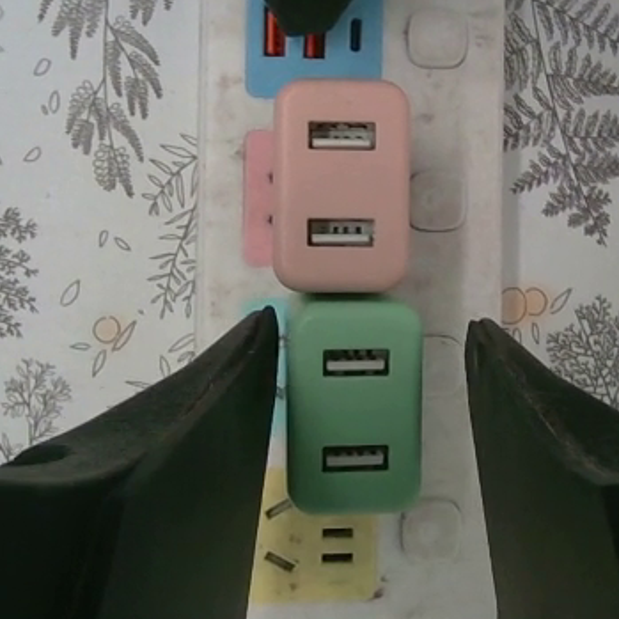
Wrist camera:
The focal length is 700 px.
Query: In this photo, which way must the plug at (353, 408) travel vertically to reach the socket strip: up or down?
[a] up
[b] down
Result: [b] down
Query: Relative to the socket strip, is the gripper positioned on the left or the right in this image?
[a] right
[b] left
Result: [b] left
